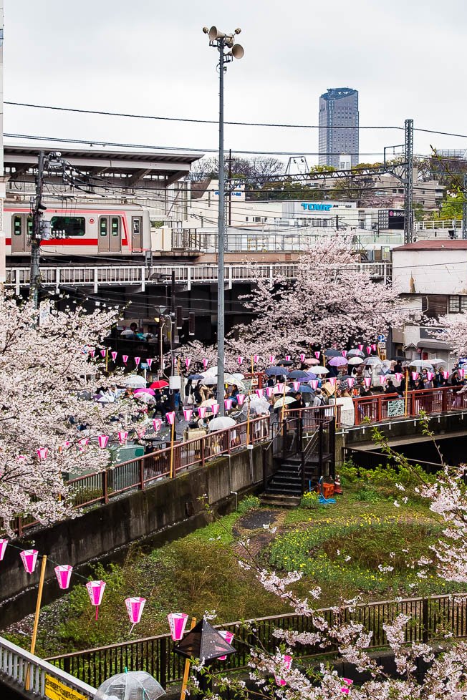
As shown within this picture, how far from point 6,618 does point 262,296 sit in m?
32.6

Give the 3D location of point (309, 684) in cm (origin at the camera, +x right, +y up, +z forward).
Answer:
(67, -288, 759)

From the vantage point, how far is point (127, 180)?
62.8 meters

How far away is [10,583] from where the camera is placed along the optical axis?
640 inches

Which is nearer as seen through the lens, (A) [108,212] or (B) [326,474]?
(B) [326,474]

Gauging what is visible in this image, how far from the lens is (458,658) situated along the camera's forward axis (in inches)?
277

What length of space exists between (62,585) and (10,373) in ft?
18.9

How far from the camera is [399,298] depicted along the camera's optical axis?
50144 mm

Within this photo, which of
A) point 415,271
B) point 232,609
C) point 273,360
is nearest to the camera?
point 232,609

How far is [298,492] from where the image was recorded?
2460 centimetres

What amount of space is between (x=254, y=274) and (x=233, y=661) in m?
36.9

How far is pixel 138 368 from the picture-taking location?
35093 mm

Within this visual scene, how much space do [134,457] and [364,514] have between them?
617 cm

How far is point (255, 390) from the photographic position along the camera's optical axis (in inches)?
1209

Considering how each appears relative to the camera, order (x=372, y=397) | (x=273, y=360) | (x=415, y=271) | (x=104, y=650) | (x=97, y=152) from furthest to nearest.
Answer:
1. (x=97, y=152)
2. (x=415, y=271)
3. (x=273, y=360)
4. (x=372, y=397)
5. (x=104, y=650)

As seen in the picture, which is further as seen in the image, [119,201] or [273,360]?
[119,201]

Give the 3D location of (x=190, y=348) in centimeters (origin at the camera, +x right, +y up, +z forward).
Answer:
(-210, 13, 4208)

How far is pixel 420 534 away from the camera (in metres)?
20.0

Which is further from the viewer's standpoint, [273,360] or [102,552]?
[273,360]

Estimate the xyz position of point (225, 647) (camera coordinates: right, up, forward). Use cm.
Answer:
(-6, -266, 790)

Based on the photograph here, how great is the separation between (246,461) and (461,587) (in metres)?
8.25

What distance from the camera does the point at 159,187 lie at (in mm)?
64840

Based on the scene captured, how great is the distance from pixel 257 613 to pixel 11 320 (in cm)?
974
